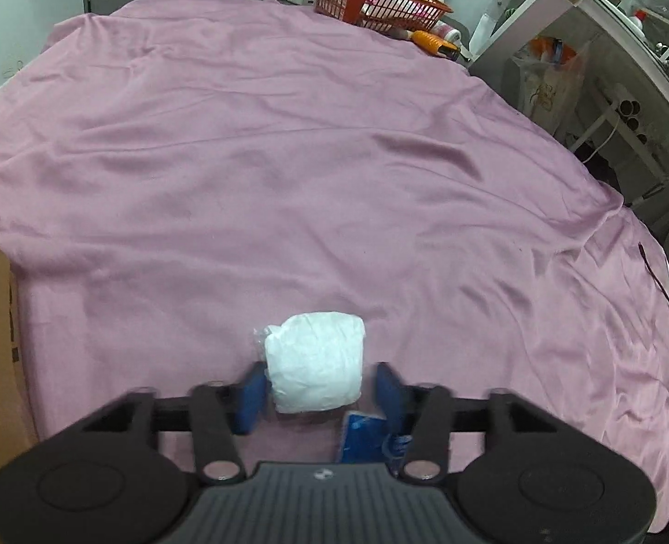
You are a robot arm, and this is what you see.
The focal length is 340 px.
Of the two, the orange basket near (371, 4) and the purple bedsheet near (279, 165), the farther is the orange basket.
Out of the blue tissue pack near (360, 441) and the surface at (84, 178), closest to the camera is the blue tissue pack near (360, 441).
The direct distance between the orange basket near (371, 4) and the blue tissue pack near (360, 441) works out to 50.8 cm.
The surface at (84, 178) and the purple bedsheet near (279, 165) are 13.6 cm apart.
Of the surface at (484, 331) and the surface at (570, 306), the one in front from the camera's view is the surface at (484, 331).
